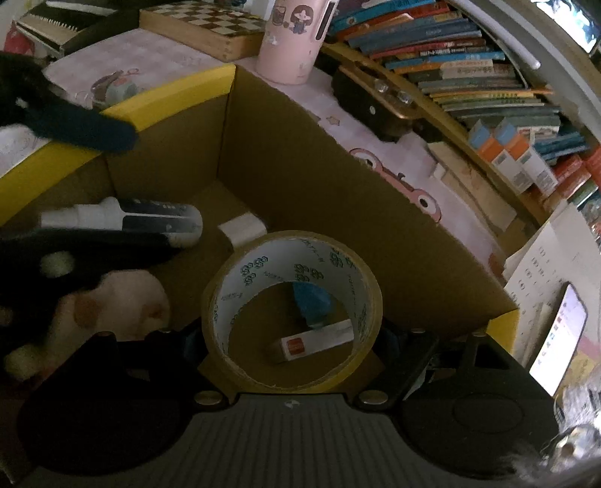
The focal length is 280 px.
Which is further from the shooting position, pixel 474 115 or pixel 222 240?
pixel 474 115

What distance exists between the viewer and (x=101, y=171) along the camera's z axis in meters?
0.13

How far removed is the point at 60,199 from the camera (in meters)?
0.11

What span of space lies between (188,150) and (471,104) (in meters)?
0.49

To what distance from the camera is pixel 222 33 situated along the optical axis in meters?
0.33

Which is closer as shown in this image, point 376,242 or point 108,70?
point 376,242

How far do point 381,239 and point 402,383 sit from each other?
0.11m

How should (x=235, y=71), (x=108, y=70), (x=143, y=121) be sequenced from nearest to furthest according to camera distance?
(x=143, y=121)
(x=235, y=71)
(x=108, y=70)

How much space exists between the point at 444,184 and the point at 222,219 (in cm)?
31.7

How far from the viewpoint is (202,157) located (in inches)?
8.12

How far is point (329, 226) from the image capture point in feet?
0.61

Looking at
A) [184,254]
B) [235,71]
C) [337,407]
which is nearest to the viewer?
[337,407]

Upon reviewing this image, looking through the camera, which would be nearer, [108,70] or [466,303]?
[466,303]

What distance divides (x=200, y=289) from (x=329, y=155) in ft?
0.43

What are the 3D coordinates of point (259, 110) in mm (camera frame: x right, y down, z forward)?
(-19, -88, 163)

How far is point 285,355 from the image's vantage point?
16.5 centimetres

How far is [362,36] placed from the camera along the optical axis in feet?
1.36

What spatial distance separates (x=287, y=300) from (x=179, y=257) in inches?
3.59

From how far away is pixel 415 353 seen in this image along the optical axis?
2.90 inches

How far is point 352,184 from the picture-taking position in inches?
6.02

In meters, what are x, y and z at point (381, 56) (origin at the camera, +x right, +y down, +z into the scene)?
(0.178, -0.372, 0.427)

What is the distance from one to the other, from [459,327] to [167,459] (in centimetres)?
18.0

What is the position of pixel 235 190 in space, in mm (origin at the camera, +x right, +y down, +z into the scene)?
(-48, -52, 241)
